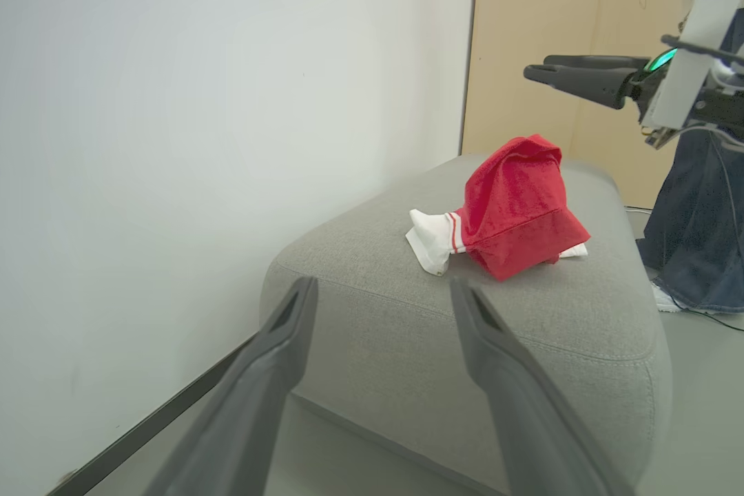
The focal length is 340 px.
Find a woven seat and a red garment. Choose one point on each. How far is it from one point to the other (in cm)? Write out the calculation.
Woven seat: at (570, 310), depth ≈ 36.4 cm
Red garment: at (516, 207), depth ≈ 36.2 cm
Gap in the image plane ≈ 12.5 cm
Depth gap = 36.4 - 36.2 = 0.2 cm
Straight-line distance = √(gap in the image plane² + depth gap²) = √(12.5² + 0.2²) = 12.5 cm
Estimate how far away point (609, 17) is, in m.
1.30
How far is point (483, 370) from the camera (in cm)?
8.4
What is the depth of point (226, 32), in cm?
55.8
